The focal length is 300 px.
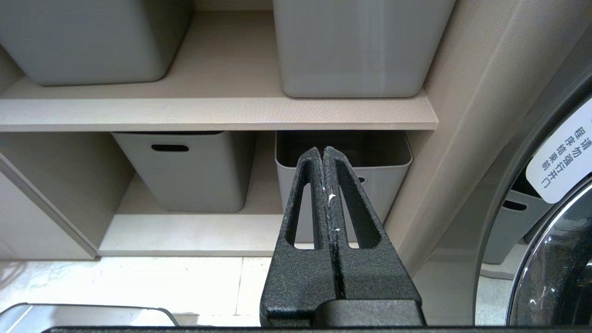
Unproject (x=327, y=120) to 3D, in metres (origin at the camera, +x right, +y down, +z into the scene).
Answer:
(0.048, -0.069, 0.461)

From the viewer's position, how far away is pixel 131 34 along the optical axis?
0.458 m

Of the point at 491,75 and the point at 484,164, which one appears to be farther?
the point at 484,164

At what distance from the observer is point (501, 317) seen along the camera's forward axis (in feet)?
0.999

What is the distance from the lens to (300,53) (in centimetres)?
42.8

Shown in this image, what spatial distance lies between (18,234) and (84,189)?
15.7 cm

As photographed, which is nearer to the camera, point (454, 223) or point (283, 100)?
point (454, 223)

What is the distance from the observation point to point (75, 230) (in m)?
0.672

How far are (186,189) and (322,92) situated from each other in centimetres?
43.8

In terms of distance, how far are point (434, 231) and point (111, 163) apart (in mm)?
795

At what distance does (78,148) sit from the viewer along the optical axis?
67.4 centimetres

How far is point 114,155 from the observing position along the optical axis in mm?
809

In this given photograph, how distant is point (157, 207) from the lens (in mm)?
835

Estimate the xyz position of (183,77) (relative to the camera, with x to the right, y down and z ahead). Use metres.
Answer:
(-0.201, -0.159, 0.544)

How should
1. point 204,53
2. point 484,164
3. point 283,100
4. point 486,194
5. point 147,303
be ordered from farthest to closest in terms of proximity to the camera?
point 147,303 > point 204,53 > point 283,100 > point 484,164 > point 486,194

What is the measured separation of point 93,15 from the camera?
16.96 inches

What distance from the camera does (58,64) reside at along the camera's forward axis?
1.589 feet

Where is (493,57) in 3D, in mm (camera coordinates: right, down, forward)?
(218, -120, 329)

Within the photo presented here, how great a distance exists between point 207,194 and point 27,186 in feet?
1.120

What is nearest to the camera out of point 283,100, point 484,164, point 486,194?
point 486,194

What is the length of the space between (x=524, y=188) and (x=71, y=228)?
2.671 feet

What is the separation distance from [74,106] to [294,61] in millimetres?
364

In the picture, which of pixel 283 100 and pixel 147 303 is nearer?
pixel 283 100
